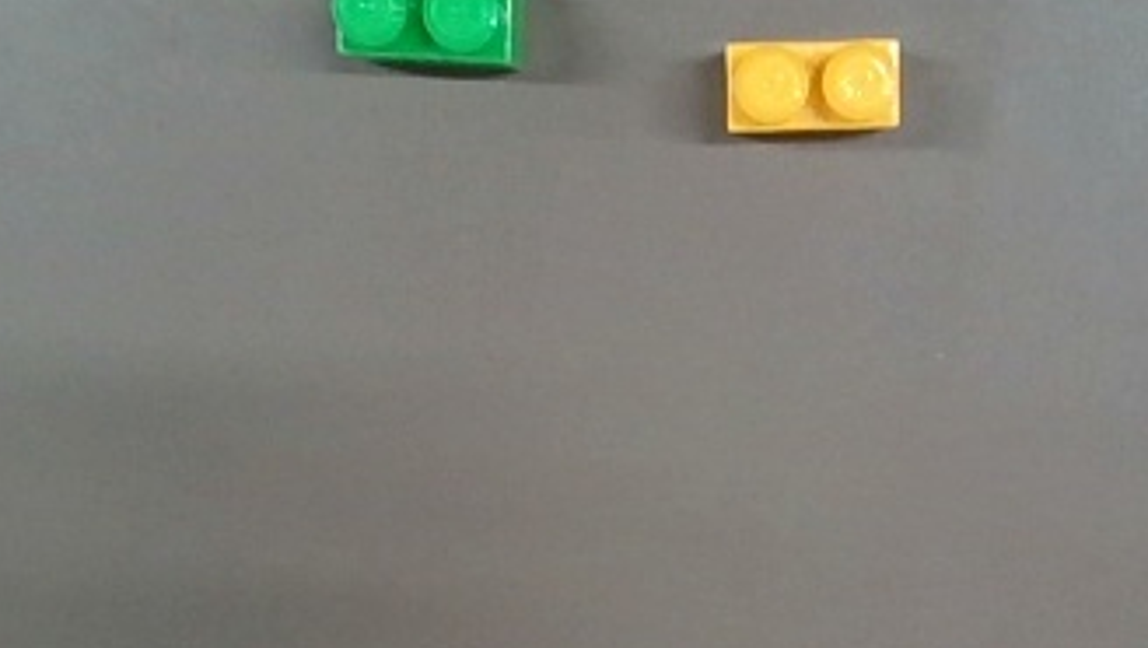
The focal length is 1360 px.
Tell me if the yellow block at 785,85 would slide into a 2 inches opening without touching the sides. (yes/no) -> yes
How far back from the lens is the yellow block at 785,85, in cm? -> 47.6
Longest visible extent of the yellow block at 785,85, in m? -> 0.060
